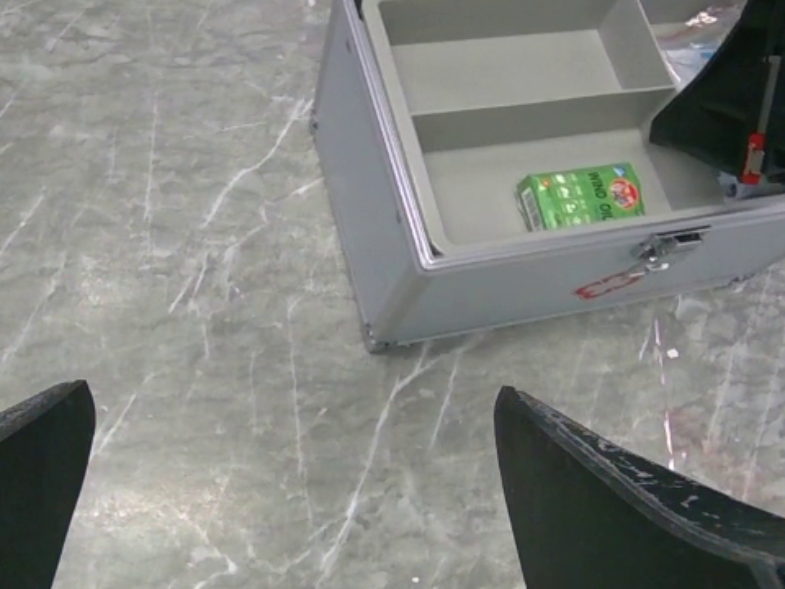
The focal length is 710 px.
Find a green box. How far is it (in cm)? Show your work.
Pixel: (589, 195)
Opposite edges: (521, 204), (641, 189)
Apparent size = √((641 − 521)² + (204 − 189)²) = 121 px
True size ≈ 6.0 cm
Distance from the camera = focal length × true size ÷ apparent size = 710 × 6.0 ÷ 121 = 35.2 cm
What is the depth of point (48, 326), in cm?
38.1
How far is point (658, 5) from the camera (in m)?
0.39
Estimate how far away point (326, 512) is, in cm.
36.7
